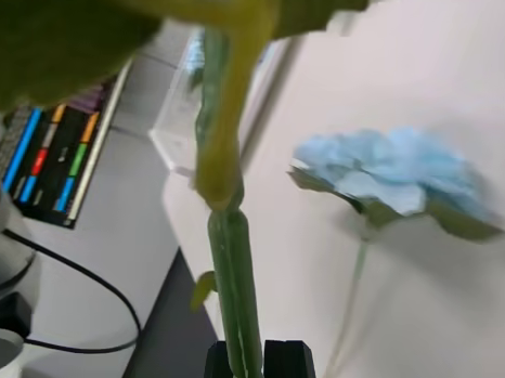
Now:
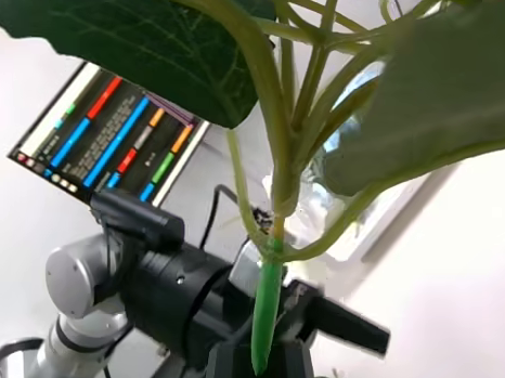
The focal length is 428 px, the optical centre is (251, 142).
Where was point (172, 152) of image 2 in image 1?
[84, 142]
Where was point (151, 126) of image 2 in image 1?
[55, 122]
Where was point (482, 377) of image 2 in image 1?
[311, 217]
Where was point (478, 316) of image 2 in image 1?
hidden
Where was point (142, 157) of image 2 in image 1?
[53, 155]
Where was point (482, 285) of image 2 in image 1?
hidden
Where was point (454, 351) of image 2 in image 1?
[295, 208]
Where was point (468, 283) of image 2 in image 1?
hidden
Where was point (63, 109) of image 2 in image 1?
out of view
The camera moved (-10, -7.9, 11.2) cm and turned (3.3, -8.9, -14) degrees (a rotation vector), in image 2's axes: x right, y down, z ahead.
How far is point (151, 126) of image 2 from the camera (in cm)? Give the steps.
Same point in image 1: (55, 122)
Lens distortion: small
Without the rotation = (55, 122) rotated by (-3.3, 8.9, 14) degrees = (138, 111)
Shift in y = 111 - 126 = -15 px
Pixels from centre = 111 - 142 = -31 px
Depth = (focal length × move down - pixels from centre × move ahead) / shift = (428 × (-7.9) - (-31) × 11.2) / (-15) = (-3381.2 - (-347.2)) / (-15) = -3034 / (-15) = 202.3 cm
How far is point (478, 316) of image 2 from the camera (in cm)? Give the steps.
Same point in image 1: hidden, so can't triangulate
Estimated depth ≈ 46.1 cm
